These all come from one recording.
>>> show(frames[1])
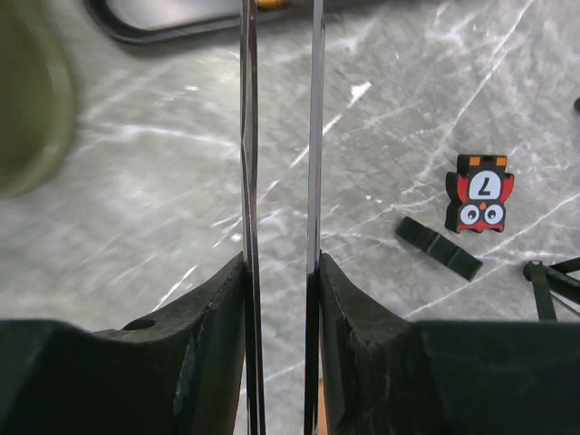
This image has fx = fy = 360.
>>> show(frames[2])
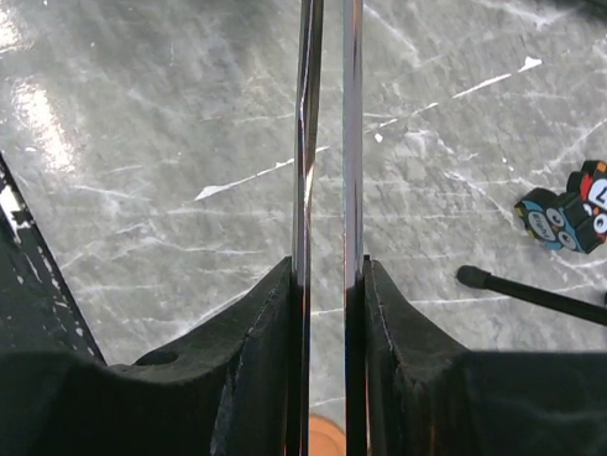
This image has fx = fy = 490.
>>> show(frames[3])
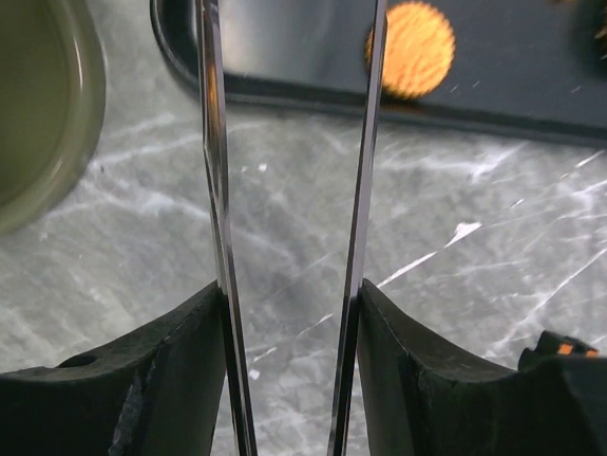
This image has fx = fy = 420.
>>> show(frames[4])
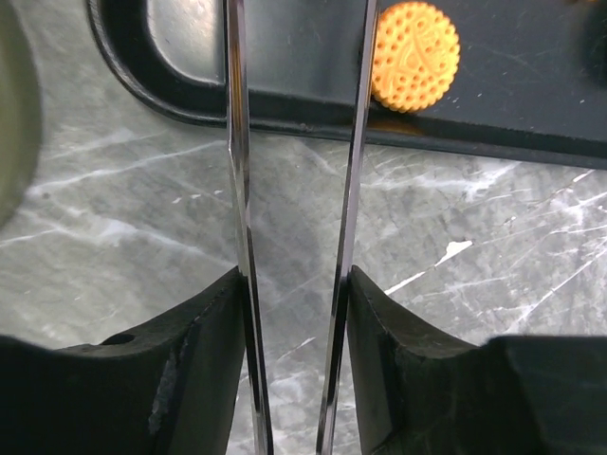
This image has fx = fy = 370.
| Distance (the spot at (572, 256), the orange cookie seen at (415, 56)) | 19.0 cm. |
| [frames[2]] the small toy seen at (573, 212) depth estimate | 36.4 cm. |
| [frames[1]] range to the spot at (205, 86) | 28.4 cm. |
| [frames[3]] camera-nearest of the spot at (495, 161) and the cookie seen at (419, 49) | The cookie seen at (419, 49). |
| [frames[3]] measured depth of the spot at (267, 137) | 22.9 cm. |
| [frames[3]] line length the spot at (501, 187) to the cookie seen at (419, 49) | 10.5 cm. |
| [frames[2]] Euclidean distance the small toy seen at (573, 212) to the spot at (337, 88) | 21.1 cm. |
